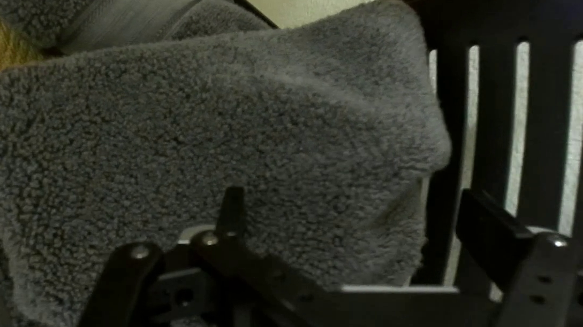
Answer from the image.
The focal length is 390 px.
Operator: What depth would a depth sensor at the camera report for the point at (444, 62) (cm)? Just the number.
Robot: 25.2
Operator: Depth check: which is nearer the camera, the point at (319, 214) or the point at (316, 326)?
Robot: point at (316, 326)
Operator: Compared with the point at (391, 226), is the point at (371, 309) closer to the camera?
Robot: yes
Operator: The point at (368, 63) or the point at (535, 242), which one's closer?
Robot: point at (535, 242)
